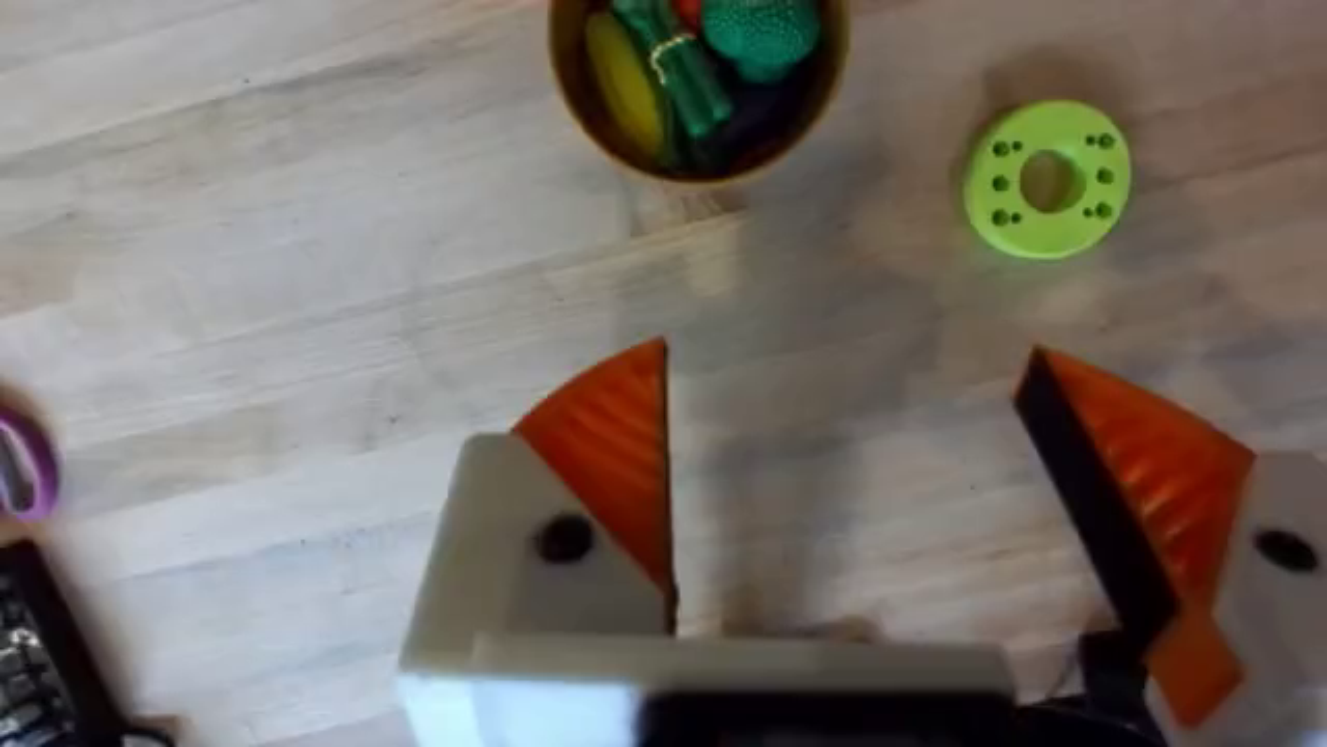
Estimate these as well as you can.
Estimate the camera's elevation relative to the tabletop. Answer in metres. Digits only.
0.484

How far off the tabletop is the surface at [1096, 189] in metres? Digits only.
0.022

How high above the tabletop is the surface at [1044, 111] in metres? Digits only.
0.022

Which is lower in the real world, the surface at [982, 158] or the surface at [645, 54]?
surface at [982, 158]

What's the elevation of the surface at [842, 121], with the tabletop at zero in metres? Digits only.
0.000

